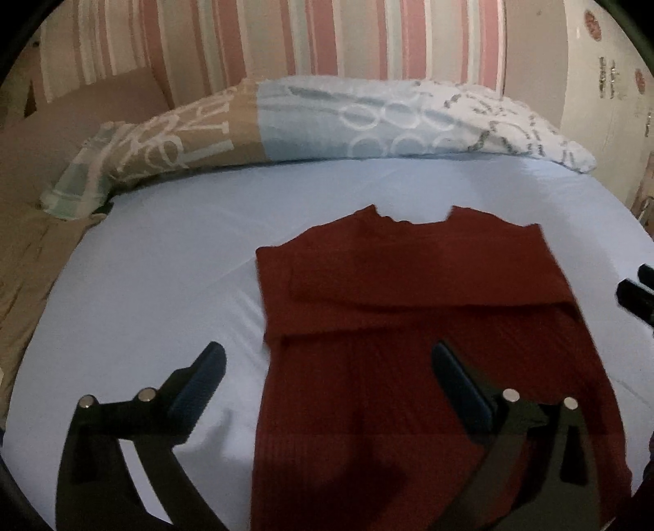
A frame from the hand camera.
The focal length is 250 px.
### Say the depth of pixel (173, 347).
24.6 cm

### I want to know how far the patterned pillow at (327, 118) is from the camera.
50.8 cm

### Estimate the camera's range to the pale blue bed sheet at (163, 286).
31.7 cm

